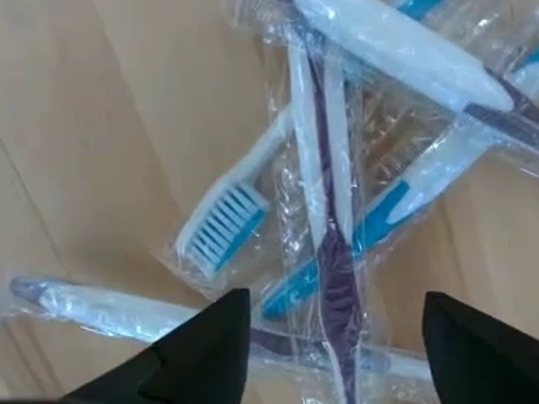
the purple-handled wrapped toothbrush at <329, 243> depth: 13.0 cm
lateral and vertical gripper move to the purple-handled wrapped toothbrush at <329, 243>: 0.0 cm to the left, then 0.6 cm up
